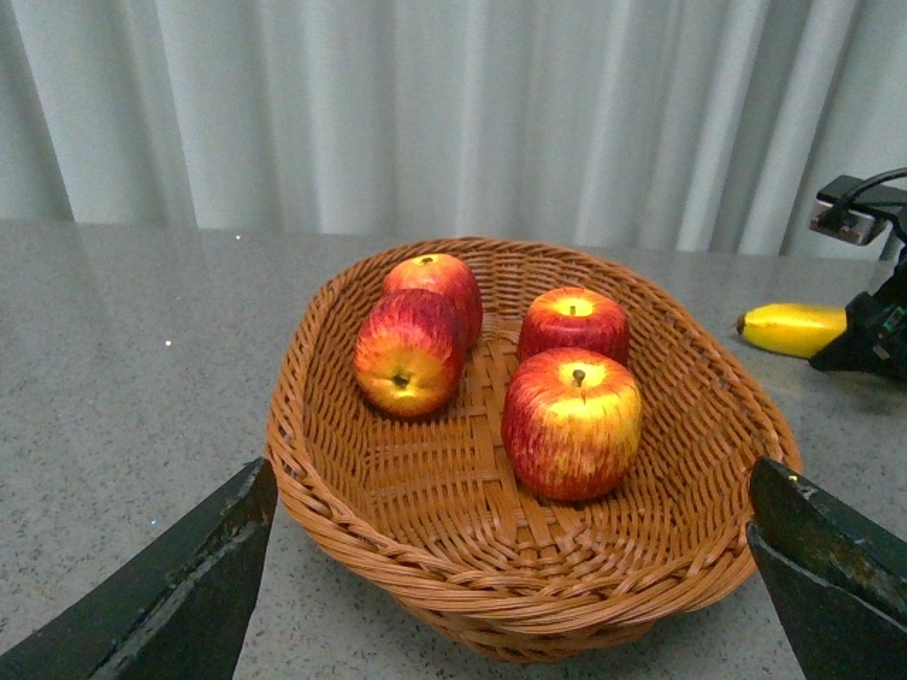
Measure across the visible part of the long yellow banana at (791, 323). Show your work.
Real span ≈ 4.1 cm
Opposite edges: (788, 355), (793, 304)
Apparent span = √((793 - 788)² + (355 - 304)²) = 51 px
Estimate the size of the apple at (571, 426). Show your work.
Real span ≈ 7.4 cm
Opposite edges: (571, 347), (571, 500)
Apparent span = 500 - 347 = 153 px
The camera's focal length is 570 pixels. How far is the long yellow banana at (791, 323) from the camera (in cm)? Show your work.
Distance from the camera = focal length × real span / apparent span = 570 × 4.1 / 51 = 45.8 cm
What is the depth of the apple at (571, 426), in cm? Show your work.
Distance from the camera = focal length × real span / apparent span = 570 × 7.4 / 153 = 27.6 cm
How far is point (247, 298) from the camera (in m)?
0.50
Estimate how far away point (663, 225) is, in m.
0.67
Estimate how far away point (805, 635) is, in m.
0.08
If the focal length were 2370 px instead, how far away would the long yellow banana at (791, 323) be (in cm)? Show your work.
Distance from the camera = focal length × real span / apparent span = 2370 × 4.1 / 51 = 190.5 cm
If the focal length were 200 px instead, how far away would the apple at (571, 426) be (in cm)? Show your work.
Distance from the camera = focal length × real span / apparent span = 200 × 7.4 / 153 = 9.7 cm
